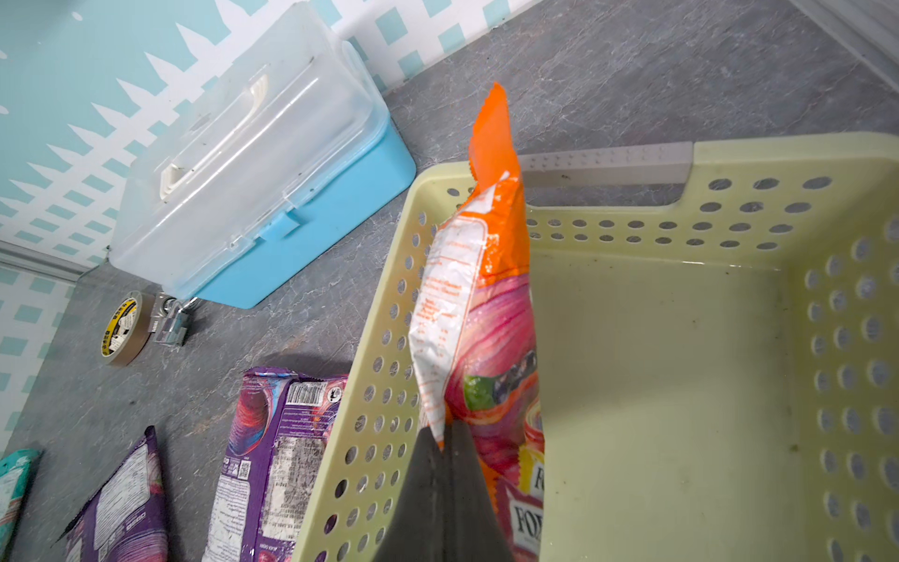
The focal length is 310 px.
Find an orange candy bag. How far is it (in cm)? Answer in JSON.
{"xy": [486, 292], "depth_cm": 9.0}
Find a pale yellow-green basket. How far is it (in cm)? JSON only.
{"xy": [681, 341], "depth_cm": 17.6}
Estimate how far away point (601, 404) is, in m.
0.182
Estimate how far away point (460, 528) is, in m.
0.063
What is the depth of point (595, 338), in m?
0.196
